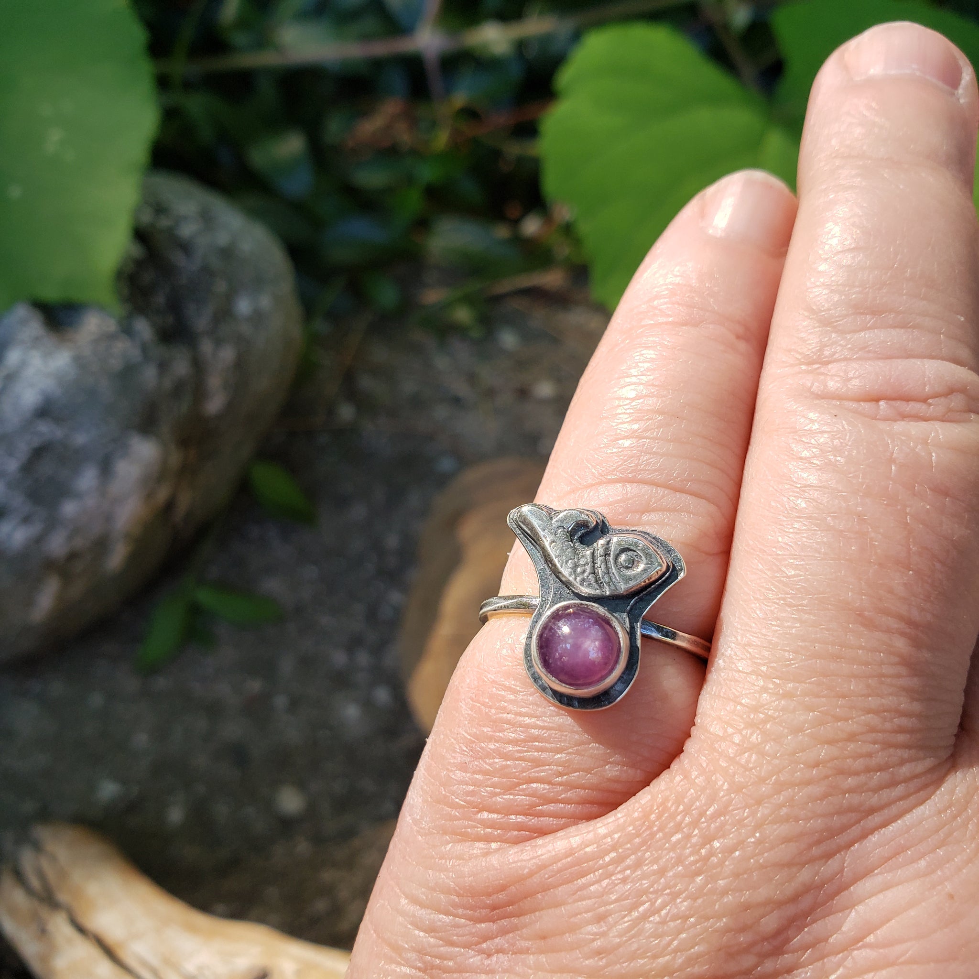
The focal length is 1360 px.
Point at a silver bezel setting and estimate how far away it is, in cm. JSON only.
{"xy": [594, 686], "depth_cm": 11.1}
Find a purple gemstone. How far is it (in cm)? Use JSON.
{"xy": [579, 646], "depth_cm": 11.1}
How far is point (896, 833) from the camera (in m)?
0.108
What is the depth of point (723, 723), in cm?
11.2
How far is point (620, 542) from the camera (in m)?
0.114
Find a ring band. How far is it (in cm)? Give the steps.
Pixel: (644, 625)
Endpoints: (485, 601), (709, 646)
Size in pixels = √((709 - 485)² + (646 - 601)²) = 228 px
Real size ≈ 1.9 cm
Distance from the camera = focal length · real size / size in pixels = 1360 · 1.9 / 228 = 11.3 cm
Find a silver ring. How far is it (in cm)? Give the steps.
Pixel: (589, 603)
Endpoints: (578, 509), (603, 707)
Size in pixels = √((603 - 578)² + (707 - 509)²) = 200 px
Real size ≈ 1.7 cm
Distance from the camera = focal length · real size / size in pixels = 1360 · 1.7 / 200 = 11.6 cm
